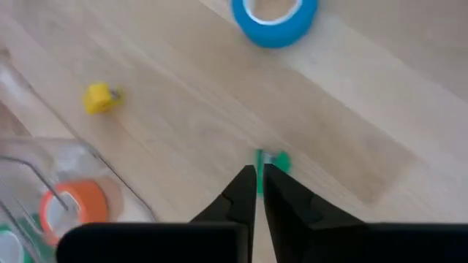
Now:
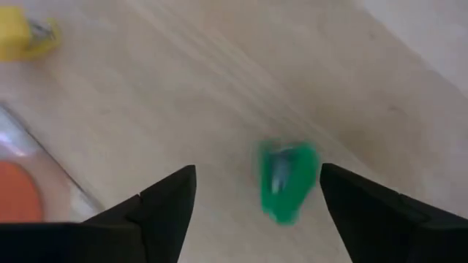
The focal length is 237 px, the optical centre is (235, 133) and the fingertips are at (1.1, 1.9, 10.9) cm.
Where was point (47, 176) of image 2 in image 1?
[113, 188]
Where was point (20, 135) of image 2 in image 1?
[95, 161]
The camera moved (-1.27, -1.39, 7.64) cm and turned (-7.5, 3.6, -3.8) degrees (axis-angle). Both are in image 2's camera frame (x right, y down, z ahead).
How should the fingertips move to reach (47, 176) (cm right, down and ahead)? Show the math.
Same point in image 1: (113, 188)
Lens distortion: small
Corrected for the turn = (113, 188) rotated by (7.5, -3.6, 3.8) degrees = (94, 149)
Parallax in x = 94 - 47 = 47 px
Pixels from centre = 94 - 235 = -141 px
Depth = (focal length * move right - pixels from centre * move ahead) / parallax = (237 * (-1.27) - (-141) * 7.64) / 47 = (-300.99 - (-1077.24)) / 47 = 776.25 / 47 = 16.5 cm
Right of the camera ~ -13.2 cm
Down from the camera ~ 3.1 cm
Offset = (right, down, depth) - fingertips = (-13.2, 3.1, 16.5) - (1.1, 1.9, 10.9) = (-14.3, 1.2, 5.6) cm
Between the fingers? no
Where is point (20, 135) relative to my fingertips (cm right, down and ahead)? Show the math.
Same point in image 1: (95, 161)
Lens distortion: small
Corrected for the turn = (95, 161) rotated by (7.5, -3.6, 3.8) degrees = (74, 120)
Parallax in x = 74 - 20 = 54 px
Pixels from centre = 74 - 235 = -161 px
Depth = (focal length * move right - pixels from centre * move ahead) / parallax = (237 * (-1.27) - (-161) * 7.64) / 54 = (-300.99 - (-1230.04)) / 54 = 929.05 / 54 = 17.2 cm
Right of the camera = (x - centre x) * depth / focal length = (20 - 235) * 17.2 / 237 = -15.6 cm
Down from the camera = (y - centre y) * depth / focal length = (135 - 133) * 17.2 / 237 = 0.1 cm
Offset = (right, down, depth) - fingertips = (-15.6, 0.1, 17.2) - (1.1, 1.9, 10.9) = (-16.7, -1.8, 6.3) cm
Between the fingers? no
